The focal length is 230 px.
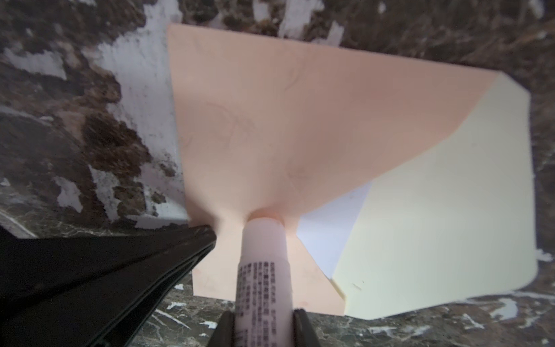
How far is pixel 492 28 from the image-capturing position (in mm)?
78

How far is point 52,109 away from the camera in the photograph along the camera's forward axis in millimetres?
94

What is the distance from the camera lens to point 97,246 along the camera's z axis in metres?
0.085

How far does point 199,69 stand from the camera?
0.274ft

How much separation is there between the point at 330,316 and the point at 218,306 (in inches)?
3.41

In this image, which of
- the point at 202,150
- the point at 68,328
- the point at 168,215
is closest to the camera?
the point at 68,328

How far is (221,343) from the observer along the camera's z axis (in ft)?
0.224

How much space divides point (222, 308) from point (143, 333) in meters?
0.100

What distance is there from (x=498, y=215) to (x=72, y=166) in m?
0.211

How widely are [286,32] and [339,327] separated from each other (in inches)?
7.74

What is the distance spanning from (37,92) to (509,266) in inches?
9.86

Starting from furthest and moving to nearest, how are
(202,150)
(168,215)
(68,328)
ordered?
1. (168,215)
2. (202,150)
3. (68,328)

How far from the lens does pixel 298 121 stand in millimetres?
92

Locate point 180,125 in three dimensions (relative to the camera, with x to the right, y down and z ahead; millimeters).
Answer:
(-42, -19, 95)

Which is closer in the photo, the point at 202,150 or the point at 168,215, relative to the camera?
the point at 202,150

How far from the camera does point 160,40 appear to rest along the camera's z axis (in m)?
0.079

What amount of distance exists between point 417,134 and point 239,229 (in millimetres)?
94

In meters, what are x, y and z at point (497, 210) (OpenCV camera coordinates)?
(0.103, 0.016, 0.114)

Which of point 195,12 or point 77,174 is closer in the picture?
point 195,12

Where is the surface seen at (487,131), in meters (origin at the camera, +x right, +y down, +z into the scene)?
(0.081, -0.015, 0.094)

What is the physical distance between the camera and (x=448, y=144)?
9.7 centimetres

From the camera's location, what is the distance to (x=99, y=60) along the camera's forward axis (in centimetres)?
8.3

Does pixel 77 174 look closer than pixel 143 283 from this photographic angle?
No
